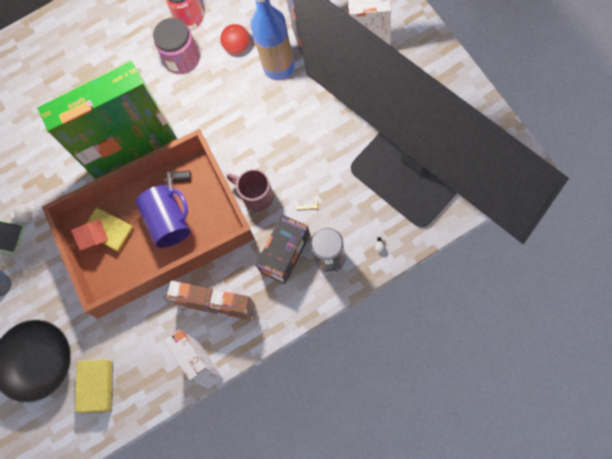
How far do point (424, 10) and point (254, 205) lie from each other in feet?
2.03

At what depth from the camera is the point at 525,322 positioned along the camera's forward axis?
2.33 meters

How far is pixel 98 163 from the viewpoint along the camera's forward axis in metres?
1.64

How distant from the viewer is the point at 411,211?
5.384ft

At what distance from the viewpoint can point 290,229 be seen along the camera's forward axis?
1.59 meters

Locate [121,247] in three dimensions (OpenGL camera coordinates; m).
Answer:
(-0.402, -0.039, -1.672)

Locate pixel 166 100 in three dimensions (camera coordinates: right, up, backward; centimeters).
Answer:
(-32.3, 29.9, -178.0)

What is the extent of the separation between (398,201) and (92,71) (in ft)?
2.60

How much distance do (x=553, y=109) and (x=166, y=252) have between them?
4.839 feet

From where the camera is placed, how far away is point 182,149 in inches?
66.71

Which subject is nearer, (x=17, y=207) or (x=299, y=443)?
(x=17, y=207)

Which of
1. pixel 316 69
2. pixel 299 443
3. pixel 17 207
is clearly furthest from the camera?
pixel 299 443

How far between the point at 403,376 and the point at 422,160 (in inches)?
38.26

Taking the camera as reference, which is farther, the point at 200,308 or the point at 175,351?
the point at 200,308

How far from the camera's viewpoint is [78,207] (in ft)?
5.60

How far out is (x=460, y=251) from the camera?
95.00 inches

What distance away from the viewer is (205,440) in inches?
91.07

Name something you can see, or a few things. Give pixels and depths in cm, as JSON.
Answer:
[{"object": "sponge", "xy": [113, 229], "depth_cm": 167.0}]
